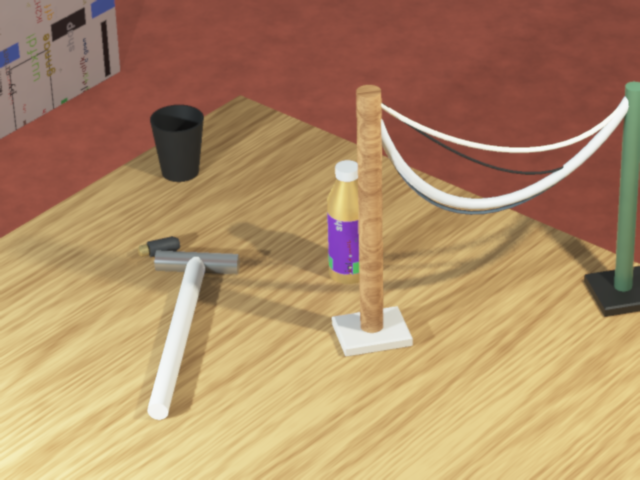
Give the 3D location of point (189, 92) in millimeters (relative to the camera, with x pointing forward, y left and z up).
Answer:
(4938, 271, 306)

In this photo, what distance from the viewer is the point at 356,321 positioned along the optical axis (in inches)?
119.40

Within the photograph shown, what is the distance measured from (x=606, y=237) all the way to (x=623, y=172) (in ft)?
4.889

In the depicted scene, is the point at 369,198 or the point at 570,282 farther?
the point at 570,282

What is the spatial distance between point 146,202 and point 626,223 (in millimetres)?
693

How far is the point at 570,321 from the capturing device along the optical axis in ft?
9.998

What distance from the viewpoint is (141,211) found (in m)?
3.284

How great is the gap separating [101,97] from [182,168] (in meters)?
1.634

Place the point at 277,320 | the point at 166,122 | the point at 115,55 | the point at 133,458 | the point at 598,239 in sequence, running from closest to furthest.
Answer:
the point at 133,458 < the point at 277,320 < the point at 166,122 < the point at 598,239 < the point at 115,55

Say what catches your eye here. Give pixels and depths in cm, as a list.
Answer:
- bottle [344, 225]: 307.7 cm
- cup [178, 141]: 329.6 cm

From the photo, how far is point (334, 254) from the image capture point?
3.111 m

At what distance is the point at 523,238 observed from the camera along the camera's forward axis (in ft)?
10.522

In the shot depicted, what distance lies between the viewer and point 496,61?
5.016 m

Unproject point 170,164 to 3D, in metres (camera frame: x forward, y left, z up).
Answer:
(3.325, 0.209, 0.106)

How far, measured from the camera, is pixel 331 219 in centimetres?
308.4

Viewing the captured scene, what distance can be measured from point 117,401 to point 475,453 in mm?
449

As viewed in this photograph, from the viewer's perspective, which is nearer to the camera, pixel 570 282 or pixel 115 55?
pixel 570 282

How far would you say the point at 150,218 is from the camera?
326.9cm
